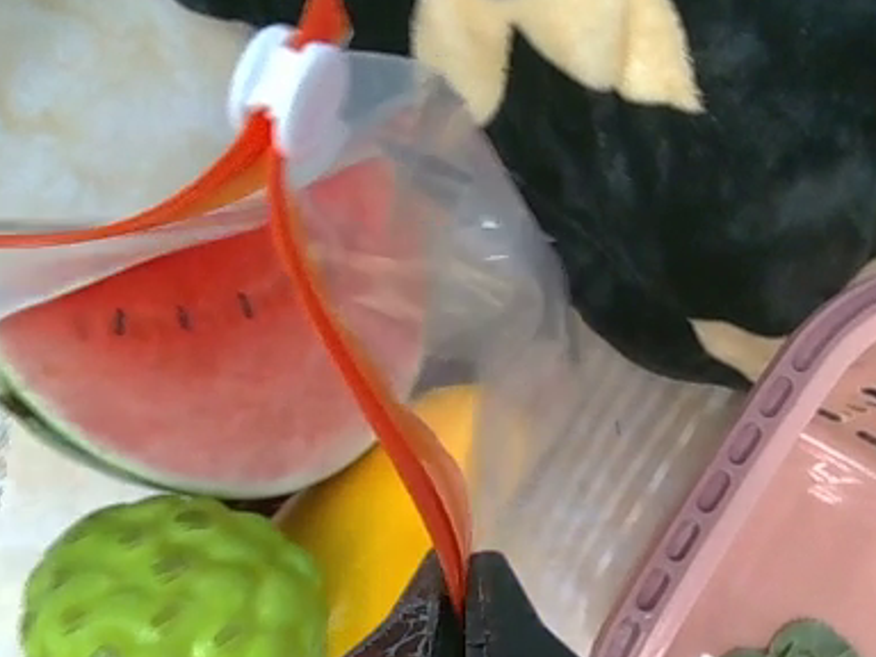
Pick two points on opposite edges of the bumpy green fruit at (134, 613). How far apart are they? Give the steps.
True size ≈ 7.1 cm
Edges: (23, 613), (327, 613)
Apparent size = 327 - 23 = 304 px
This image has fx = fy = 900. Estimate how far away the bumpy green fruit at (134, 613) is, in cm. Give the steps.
Depth = focal length × true size / apparent size = 900 × 7.1 / 304 = 21.0 cm
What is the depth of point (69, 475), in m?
0.404
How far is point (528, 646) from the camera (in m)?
0.096
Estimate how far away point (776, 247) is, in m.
0.302
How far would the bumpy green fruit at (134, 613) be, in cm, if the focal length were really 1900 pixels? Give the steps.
Depth = focal length × true size / apparent size = 1900 × 7.1 / 304 = 44.4 cm
